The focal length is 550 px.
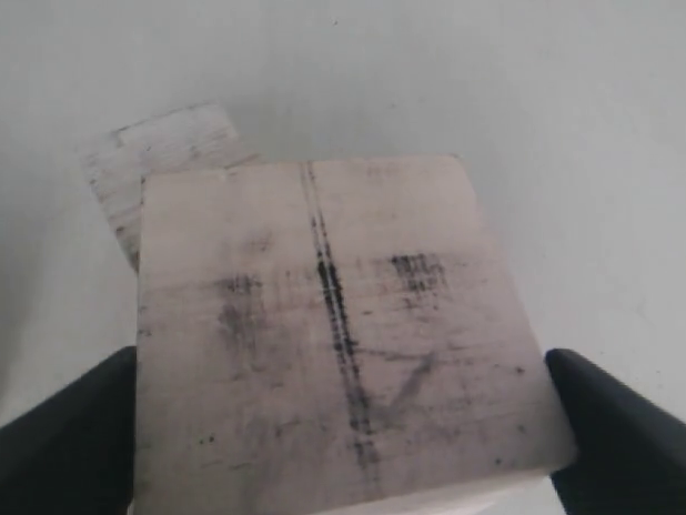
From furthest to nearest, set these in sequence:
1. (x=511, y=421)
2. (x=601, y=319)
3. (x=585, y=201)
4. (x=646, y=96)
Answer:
(x=646, y=96) → (x=585, y=201) → (x=601, y=319) → (x=511, y=421)

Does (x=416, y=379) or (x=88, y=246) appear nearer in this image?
(x=416, y=379)

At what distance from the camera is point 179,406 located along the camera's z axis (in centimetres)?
10.0

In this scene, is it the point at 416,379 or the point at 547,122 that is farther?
the point at 547,122

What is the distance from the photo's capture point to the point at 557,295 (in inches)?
8.11

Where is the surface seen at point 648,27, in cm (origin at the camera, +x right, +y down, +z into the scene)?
(16.6, -12.5, 29.5)

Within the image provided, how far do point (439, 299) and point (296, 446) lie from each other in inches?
1.60

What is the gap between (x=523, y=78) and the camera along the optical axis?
0.270m

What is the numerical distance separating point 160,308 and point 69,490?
3.4 cm

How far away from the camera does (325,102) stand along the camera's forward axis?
0.258m

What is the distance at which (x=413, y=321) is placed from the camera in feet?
0.364

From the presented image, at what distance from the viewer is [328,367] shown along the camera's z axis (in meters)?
0.105

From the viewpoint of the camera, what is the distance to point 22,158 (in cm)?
23.5

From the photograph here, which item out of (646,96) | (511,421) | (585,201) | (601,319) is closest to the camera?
(511,421)

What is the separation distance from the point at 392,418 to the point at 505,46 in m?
0.242

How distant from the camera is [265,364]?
0.105 m

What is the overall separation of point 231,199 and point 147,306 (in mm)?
29

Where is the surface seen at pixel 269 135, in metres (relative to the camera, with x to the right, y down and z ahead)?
(-0.033, -0.055, 0.246)

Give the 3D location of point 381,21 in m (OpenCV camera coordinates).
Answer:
(0.021, -0.127, 0.292)

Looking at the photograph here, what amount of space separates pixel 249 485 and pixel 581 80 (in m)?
0.254

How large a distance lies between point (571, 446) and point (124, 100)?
0.775 feet

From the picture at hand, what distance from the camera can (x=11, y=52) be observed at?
271mm

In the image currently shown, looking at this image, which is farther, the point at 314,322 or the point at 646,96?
the point at 646,96
